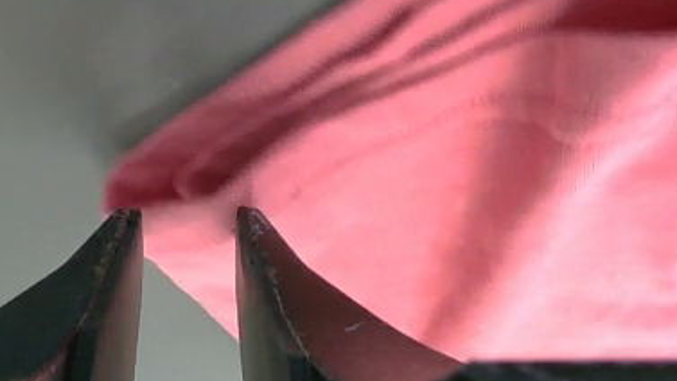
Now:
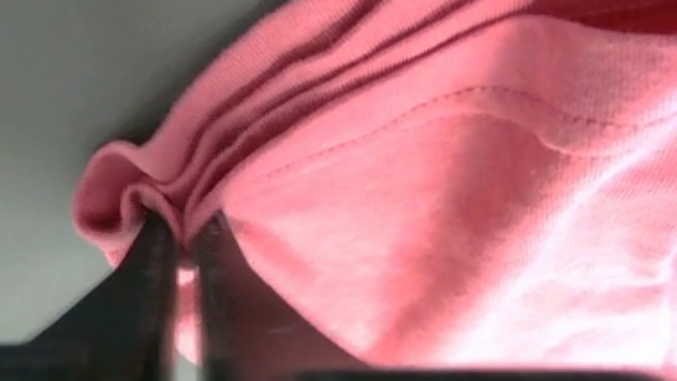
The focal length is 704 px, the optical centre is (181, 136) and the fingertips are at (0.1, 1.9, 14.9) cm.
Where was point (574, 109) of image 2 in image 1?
[575, 103]
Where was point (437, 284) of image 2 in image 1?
[468, 277]
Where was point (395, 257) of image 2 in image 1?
[433, 256]
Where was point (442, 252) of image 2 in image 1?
[473, 246]
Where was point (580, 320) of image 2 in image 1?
[601, 308]
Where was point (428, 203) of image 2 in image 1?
[462, 203]
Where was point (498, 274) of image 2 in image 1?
[520, 261]
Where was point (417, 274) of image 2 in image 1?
[451, 270]
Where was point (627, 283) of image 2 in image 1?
[643, 274]
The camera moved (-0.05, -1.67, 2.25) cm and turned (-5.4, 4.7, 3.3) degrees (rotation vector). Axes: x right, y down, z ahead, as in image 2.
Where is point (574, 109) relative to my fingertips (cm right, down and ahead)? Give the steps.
Same point in image 1: (575, 103)
Lens distortion: small
Corrected for the turn = (575, 103) rotated by (5.4, -4.7, -3.3) degrees = (502, 18)
Disparity in y = 18 - 109 = -91 px
Pixels from centre = 18 - 136 = -118 px
Depth = (focal length * move down - pixels from centre * move ahead) / disparity = (704 * (-1.67) - (-118) * 2.25) / (-91) = (-1175.68 - (-265.5)) / (-91) = -910.18 / (-91) = 10.0 cm
Right of the camera = (x - centre x) * depth / focal length = (574 - 181) * 10.0 / 704 = 5.6 cm
Down from the camera = (y - centre y) * depth / focal length = (109 - 136) * 10.0 / 704 = -0.4 cm
Offset = (right, down, depth) - fingertips = (5.6, -0.4, 10.0) - (0.1, 1.9, 14.9) = (5.5, -2.3, -4.9) cm
Is that point where the fingertips would close? no
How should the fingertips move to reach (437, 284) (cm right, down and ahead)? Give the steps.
Same point in image 1: (468, 277)
Lens distortion: small
Corrected for the turn = (468, 277) rotated by (5.4, -4.7, -3.3) degrees = (405, 192)
Disparity in y = 192 - 284 = -92 px
Pixels from centre = 192 - 136 = 56 px
Depth = (focal length * move down - pixels from centre * move ahead) / disparity = (704 * (-1.67) - 56 * 2.25) / (-92) = (-1175.68 - 126) / (-92) = -1301.68 / (-92) = 14.1 cm
Right of the camera = (x - centre x) * depth / focal length = (437 - 181) * 14.1 / 704 = 5.1 cm
Down from the camera = (y - centre y) * depth / focal length = (284 - 136) * 14.1 / 704 = 3.0 cm
Offset = (right, down, depth) - fingertips = (5.1, 3.0, 14.1) - (0.1, 1.9, 14.9) = (5.0, 1.1, -0.8) cm
Is that point where the fingertips would close? no
